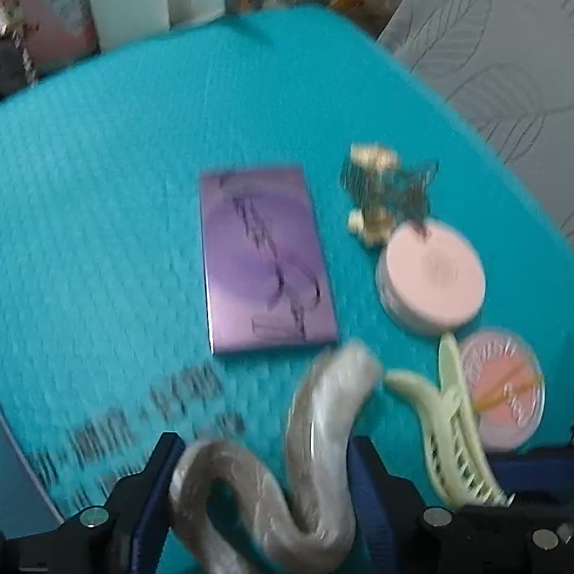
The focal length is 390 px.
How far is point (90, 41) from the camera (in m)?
0.21
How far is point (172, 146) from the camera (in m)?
0.18
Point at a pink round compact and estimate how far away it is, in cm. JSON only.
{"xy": [432, 279], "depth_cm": 14.9}
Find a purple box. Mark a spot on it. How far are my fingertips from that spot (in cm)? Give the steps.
Where the fingertips would meet: at (260, 443), depth ≈ 13.1 cm
Purple box: at (264, 268), depth ≈ 15.1 cm
Forward = object depth - fingertip depth = 15.1 - 13.1 = 2.0 cm
Right of the fingertips ≈ 0.2 cm
Down from the fingertips ≈ -6.4 cm
Straight-line distance = √(forward² + right² + down²) = √(2.0² + 0.2² + (-6.4)²) = 6.7 cm
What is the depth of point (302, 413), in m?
0.13
